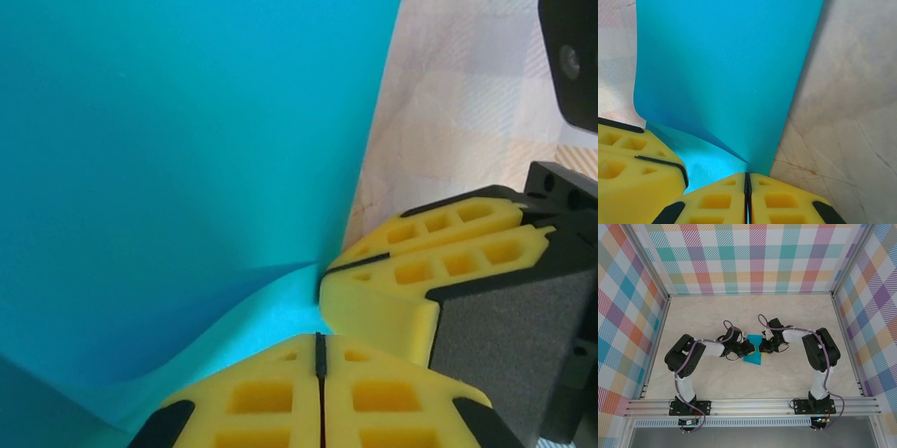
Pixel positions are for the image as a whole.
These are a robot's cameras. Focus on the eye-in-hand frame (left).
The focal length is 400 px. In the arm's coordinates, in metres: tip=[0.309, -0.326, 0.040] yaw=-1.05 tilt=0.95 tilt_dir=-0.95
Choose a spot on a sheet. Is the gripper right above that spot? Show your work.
Sheet: at (191, 135)
Going straight down, the gripper lands at: (258, 324)
Error right in the picture ≈ -0.014 m
Error up in the picture ≈ 0.053 m
Picture right, in the arm's axes = (cos(yaw), sin(yaw)) = (cos(-1.05), sin(-1.05)) = (0.498, -0.867)
Picture up, in the arm's axes = (-sin(yaw), cos(yaw)) = (0.867, 0.498)
Move = error right × picture right + error up × picture up = -0.014 × (0.498, -0.867) + 0.053 × (0.867, 0.498) = (0.039, 0.039) m
Target = tip + move = (0.309, -0.326) + (0.039, 0.039) = (0.348, -0.287) m
Distance to move = √(0.039² + 0.039²) = 0.055 m
Lined up (within 0.02 m)? 0.055 ≥ 0.02, so no
